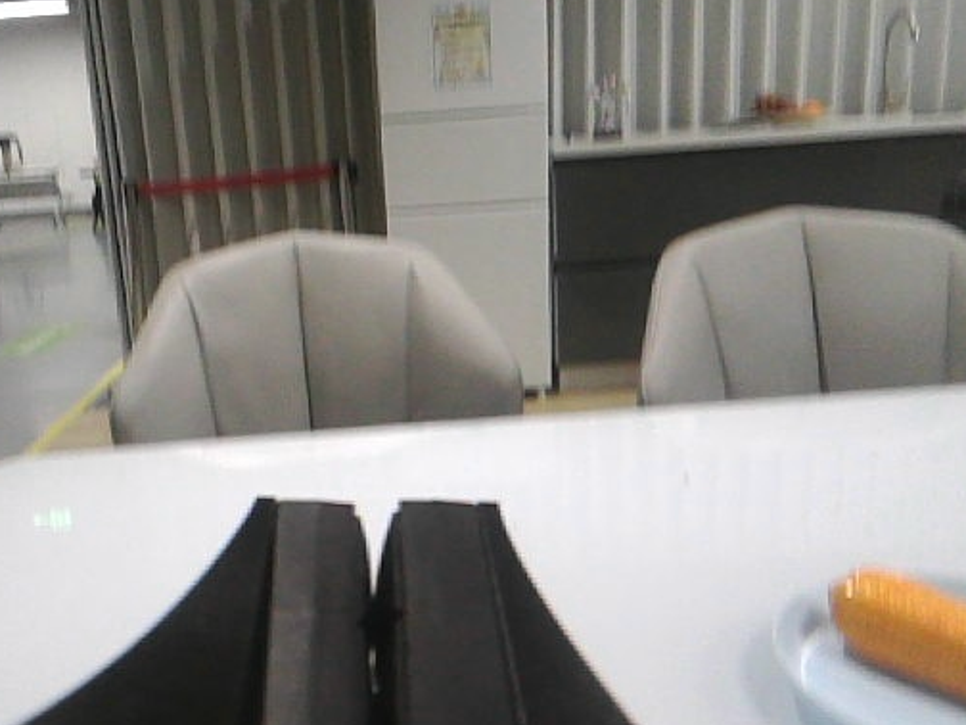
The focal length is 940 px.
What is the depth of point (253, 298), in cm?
122.9
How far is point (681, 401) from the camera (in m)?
1.052
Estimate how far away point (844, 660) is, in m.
0.511
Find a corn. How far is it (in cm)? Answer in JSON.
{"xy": [905, 628], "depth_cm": 47.8}
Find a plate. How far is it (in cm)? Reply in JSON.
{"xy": [901, 720], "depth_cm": 46.0}
